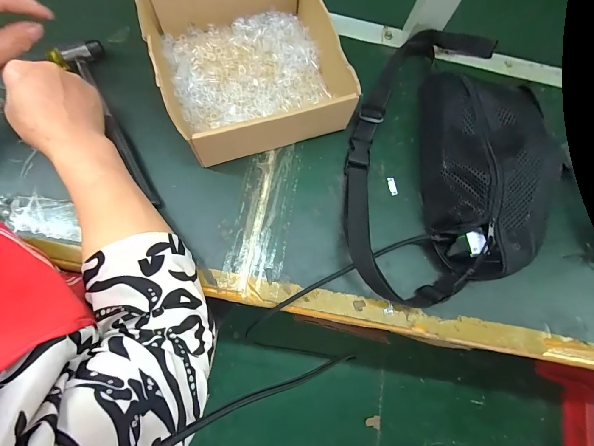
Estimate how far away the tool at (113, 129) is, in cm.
36.8
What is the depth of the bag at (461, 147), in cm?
37.6
